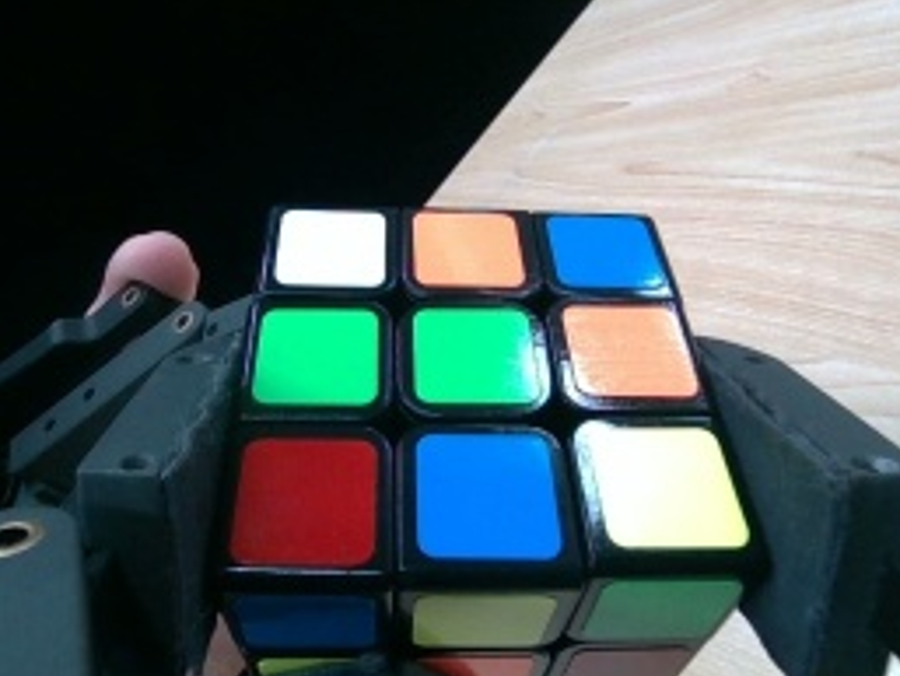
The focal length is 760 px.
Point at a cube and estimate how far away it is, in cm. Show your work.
Position in the image: (474, 397)
Opposite edges: (230, 457), (741, 477)
Apparent size = √((741 - 230)² + (477 - 457)²) = 511 px
Real size ≈ 5.3 cm
Distance = focal length · real size / apparent size = 760 · 5.3 / 511 = 7.9 cm
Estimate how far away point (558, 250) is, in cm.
9.8
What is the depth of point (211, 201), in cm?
104.1
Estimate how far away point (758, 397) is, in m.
0.08
